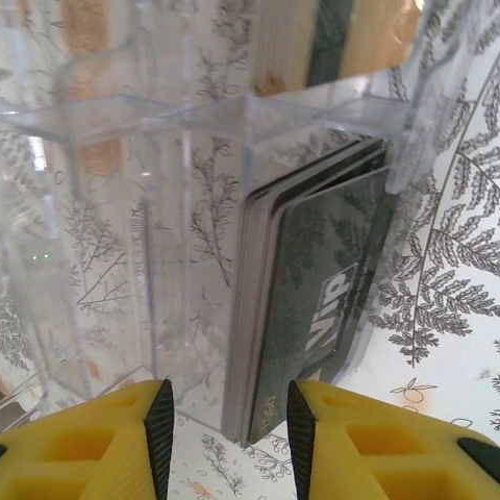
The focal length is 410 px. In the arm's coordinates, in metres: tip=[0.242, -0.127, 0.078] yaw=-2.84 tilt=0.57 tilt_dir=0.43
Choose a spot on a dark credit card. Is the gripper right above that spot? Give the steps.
Dark credit card: at (323, 302)
Going straight down, the gripper lands at: (254, 367)
Error right in the image ~ 0.009 m
Error up in the image ~ 0.009 m
Image right, in the arm's axes = (cos(yaw), sin(yaw)) = (cos(-2.84), sin(-2.84)) = (-0.955, -0.297)
Image up, in the arm's axes = (-sin(yaw), cos(yaw)) = (0.297, -0.955)
Move = error right * image right + error up * image up = 0.009 * (-0.955, -0.297) + 0.009 * (0.297, -0.955) = (-0.006, -0.011) m
Target = tip + move = (0.242, -0.127) + (-0.006, -0.011) = (0.236, -0.138) m
Length of the move = sqrt((-0.006)**2 + (-0.011)**2) = 0.013 m
Lined up (within 0.02 m)? 0.013 < 0.02, so yes
